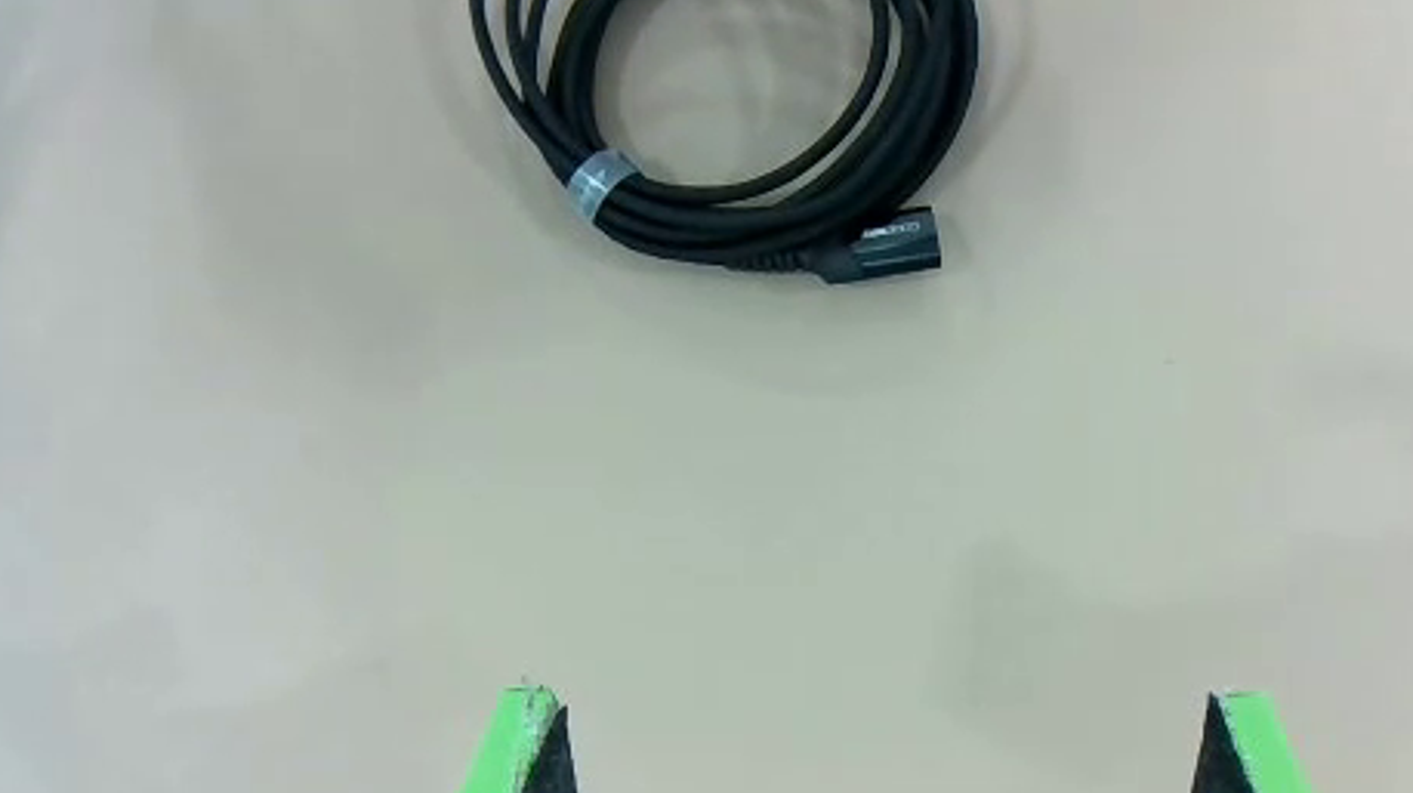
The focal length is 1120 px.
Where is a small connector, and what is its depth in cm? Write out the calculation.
Pixel: (899, 245)
Edge pixels: (807, 268), (935, 236)
Size in pixels = √((935 − 807)² + (268 − 236)²) = 132 px
Physical size ≈ 3.4 cm
Depth = focal length × physical size / size in pixels = 1120 × 3.4 / 132 = 28.8 cm
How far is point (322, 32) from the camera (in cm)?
29.8
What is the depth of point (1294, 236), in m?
0.302
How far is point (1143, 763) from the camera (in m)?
0.294
